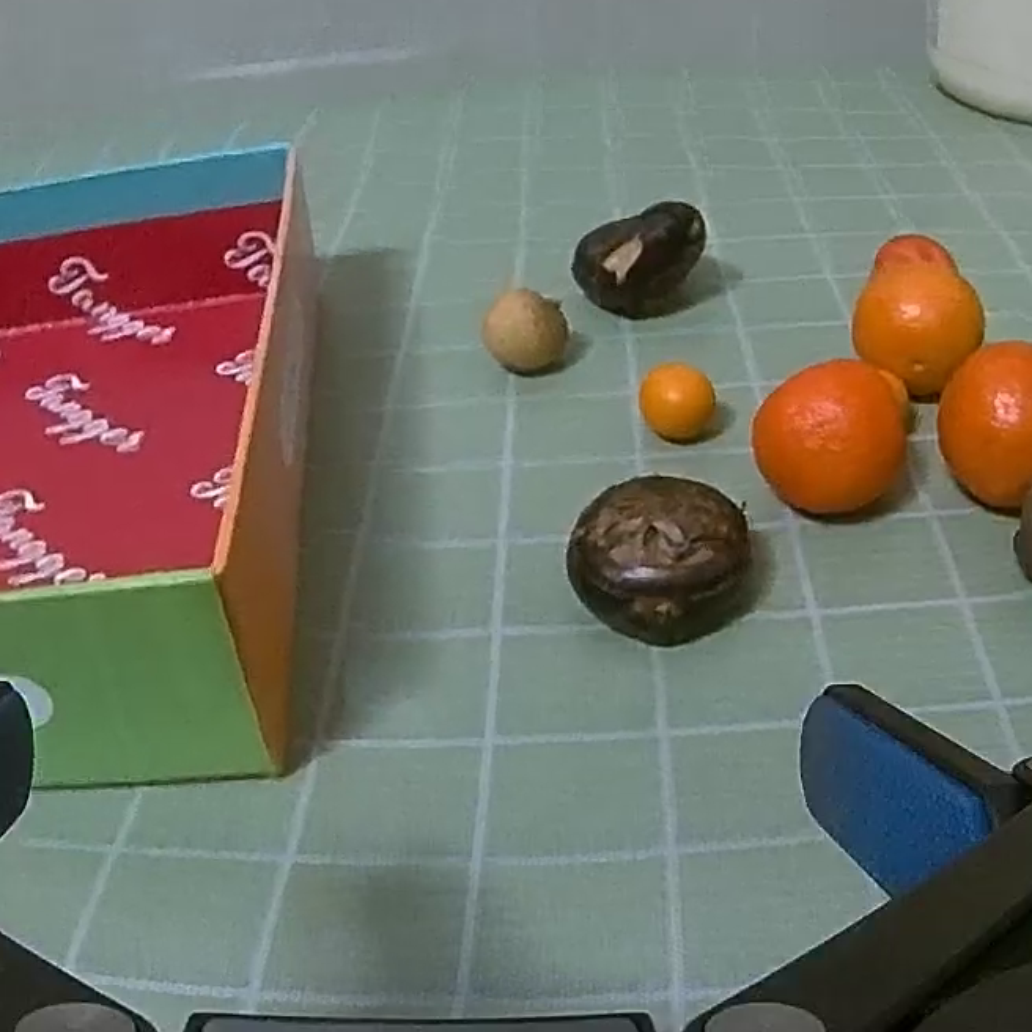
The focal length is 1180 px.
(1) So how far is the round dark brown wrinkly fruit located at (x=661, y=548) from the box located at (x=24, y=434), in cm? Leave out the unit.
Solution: 21.9
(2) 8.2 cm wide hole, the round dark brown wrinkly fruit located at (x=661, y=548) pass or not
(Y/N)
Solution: Y
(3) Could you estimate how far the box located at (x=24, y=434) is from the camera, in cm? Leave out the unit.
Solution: 37.3
